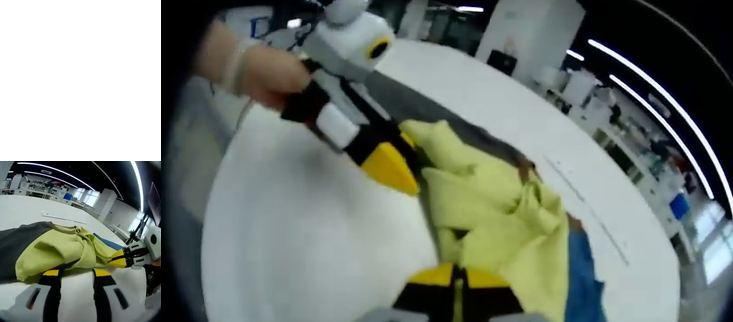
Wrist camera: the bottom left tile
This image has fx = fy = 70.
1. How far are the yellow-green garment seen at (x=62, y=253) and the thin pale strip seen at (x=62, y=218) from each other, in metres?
0.295 m.
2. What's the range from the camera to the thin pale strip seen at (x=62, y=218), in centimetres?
35.2 cm.
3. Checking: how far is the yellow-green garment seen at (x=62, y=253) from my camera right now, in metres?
0.099 m.
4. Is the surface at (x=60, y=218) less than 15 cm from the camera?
No.
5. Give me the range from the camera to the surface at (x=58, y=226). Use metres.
0.249 m.
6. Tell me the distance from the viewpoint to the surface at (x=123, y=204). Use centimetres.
391.3 cm.
